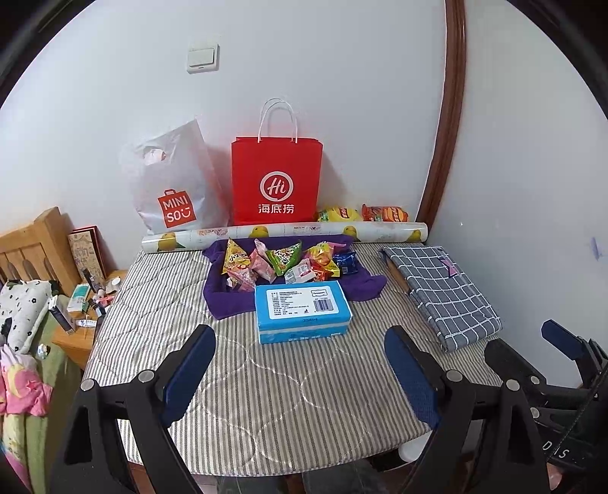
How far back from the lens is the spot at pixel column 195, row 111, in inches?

about 19.9 inches

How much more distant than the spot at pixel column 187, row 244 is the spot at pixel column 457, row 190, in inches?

about 3.8 inches

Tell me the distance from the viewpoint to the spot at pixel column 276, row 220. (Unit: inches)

about 25.4 inches

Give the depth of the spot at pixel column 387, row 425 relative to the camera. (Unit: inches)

about 10.6 inches

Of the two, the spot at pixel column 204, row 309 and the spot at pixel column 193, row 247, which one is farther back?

the spot at pixel column 193, row 247

